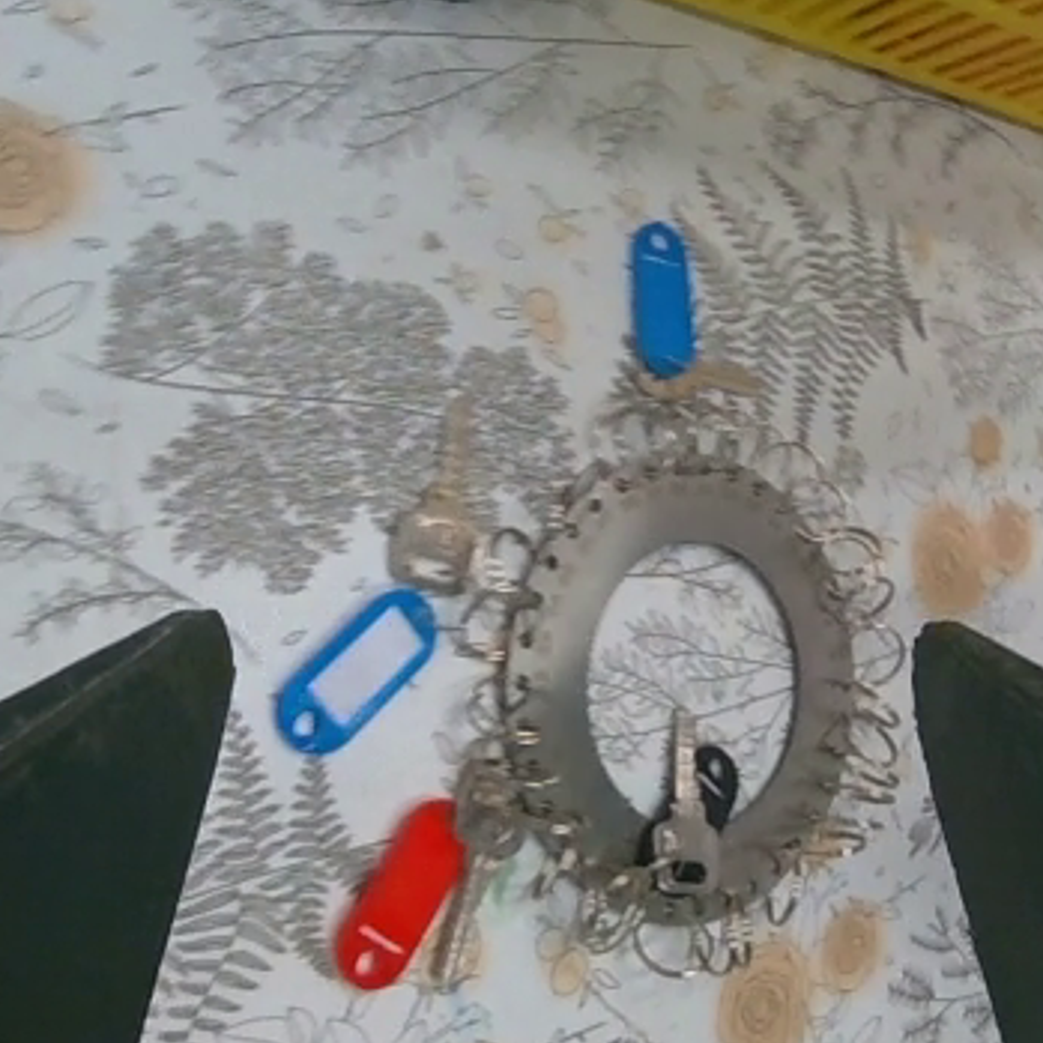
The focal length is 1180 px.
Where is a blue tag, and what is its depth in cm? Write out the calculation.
Pixel: (366, 664)
Opposite edges: (287, 741), (427, 602)
Span in pixels = sqrt((427 - 287)^2 + (741 - 602)^2) = 197 px
Actual span: about 4.9 cm
Depth = focal length * actual span / span in pixels = 1180 * 4.9 / 197 = 29.4 cm
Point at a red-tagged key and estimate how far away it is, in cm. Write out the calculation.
Pixel: (425, 859)
Opposite edges: (353, 981), (453, 814)
Span in pixels = sqrt((453 - 353)^2 + (981 - 814)^2) = 195 px
Actual span: about 4.6 cm
Depth = focal length * actual span / span in pixels = 1180 * 4.6 / 195 = 27.8 cm
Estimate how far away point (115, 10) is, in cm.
27.1
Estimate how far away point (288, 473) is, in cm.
28.5
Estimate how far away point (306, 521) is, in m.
0.287
